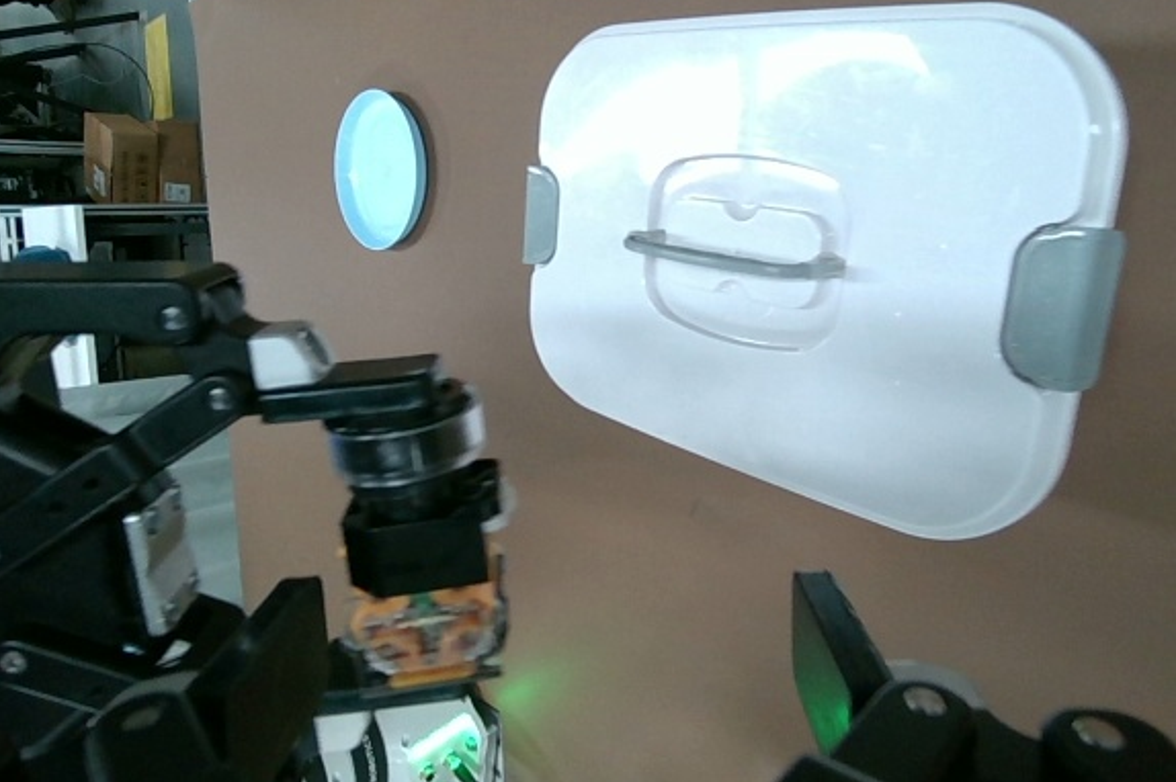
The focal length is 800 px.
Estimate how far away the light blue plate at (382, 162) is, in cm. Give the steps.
Physical size ~ 18.1 cm
Edge pixels: (381, 91), (381, 248)
Size in pixels = 248 - 91 = 157 px
Distance from the camera = focal length * physical size / size in pixels = 800 * 18.1 / 157 = 92.2 cm
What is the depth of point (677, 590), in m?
0.676
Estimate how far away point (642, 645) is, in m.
0.713
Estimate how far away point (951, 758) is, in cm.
9.4
